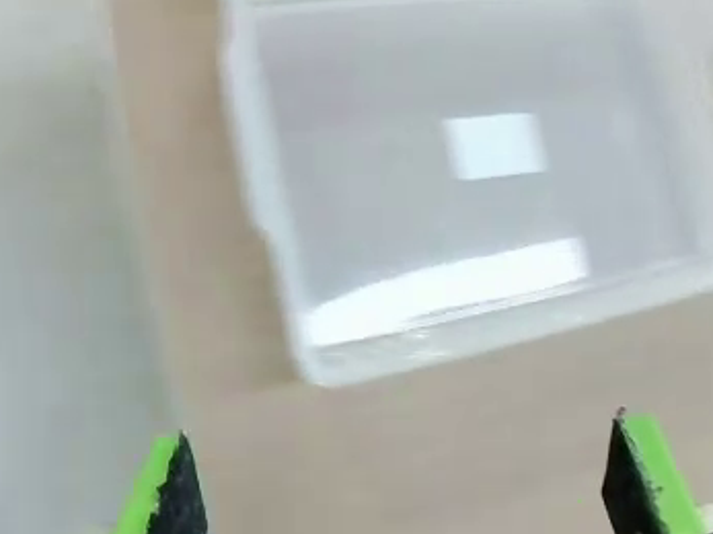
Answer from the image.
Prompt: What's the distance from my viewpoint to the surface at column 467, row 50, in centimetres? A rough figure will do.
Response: Approx. 41 centimetres.

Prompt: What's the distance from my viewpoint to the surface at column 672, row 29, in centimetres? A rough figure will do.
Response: Approx. 42 centimetres.

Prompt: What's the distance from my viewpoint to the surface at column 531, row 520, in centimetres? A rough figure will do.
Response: Approx. 38 centimetres.

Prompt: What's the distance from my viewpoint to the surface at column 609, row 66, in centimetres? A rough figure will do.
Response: Approx. 43 centimetres.

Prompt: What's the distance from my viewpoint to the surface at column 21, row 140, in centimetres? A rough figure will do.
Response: Approx. 115 centimetres.

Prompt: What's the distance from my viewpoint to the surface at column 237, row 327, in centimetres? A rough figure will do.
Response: Approx. 36 centimetres.

